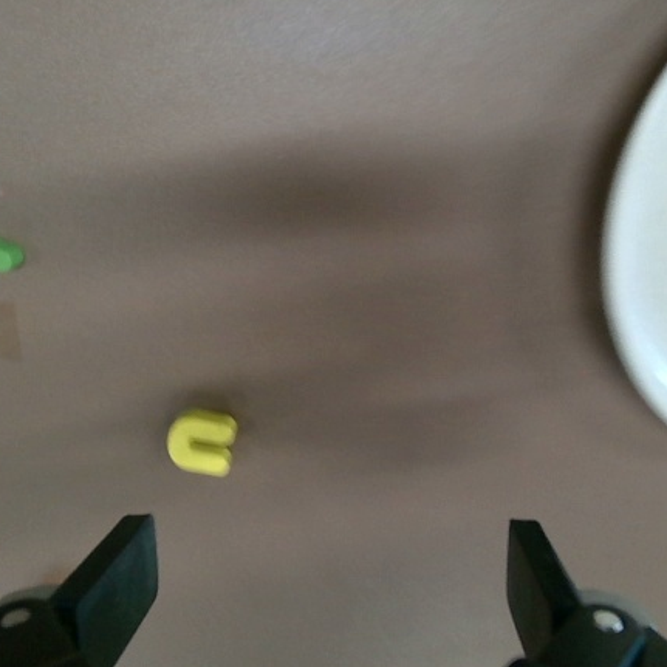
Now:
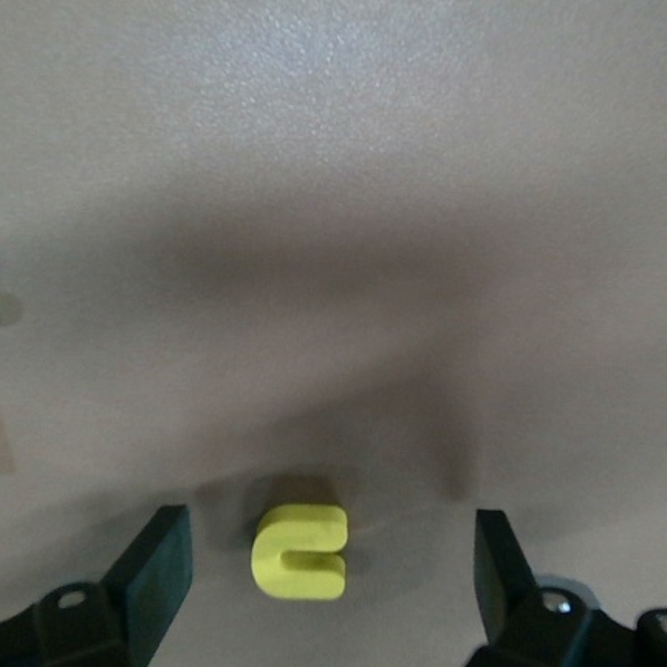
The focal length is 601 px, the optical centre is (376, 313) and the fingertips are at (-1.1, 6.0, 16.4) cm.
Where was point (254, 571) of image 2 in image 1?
[169, 449]
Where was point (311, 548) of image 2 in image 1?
[209, 440]
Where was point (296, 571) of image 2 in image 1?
[198, 453]
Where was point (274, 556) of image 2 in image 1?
[184, 441]
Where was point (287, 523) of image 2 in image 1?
[194, 420]
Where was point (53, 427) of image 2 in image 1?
[52, 335]
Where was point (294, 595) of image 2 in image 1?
[195, 468]
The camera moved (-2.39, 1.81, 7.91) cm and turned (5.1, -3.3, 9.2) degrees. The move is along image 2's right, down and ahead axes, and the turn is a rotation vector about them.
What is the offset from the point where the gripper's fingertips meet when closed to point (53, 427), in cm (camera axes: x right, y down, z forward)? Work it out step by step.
Match in image 1: (52, 335)
Lens distortion: small
Corrected for the turn = (52, 335) rotated by (-5.1, 3.3, -9.2) degrees = (104, 435)
Disparity in x = 104 - 53 = 51 px
Pixels from centre = 104 - 376 = -272 px
Depth = (focal length * move right - pixels from centre * move ahead) / disparity = (601 * (-2.39) - (-272) * 7.91) / 51 = (-1436.39 - (-2151.52)) / 51 = 715.13 / 51 = 14.0 cm
Right of the camera = (x - centre x) * depth / focal length = (53 - 376) * 14.0 / 601 = -7.5 cm
Down from the camera = (y - centre y) * depth / focal length = (427 - 313) * 14.0 / 601 = 2.7 cm
From the fingertips = (right, down, depth) - fingertips = (-7.5, 2.7, 14.0) - (-1.1, 6.0, 16.4) = (-6.4, -3.3, -2.4) cm
Between the fingers? no
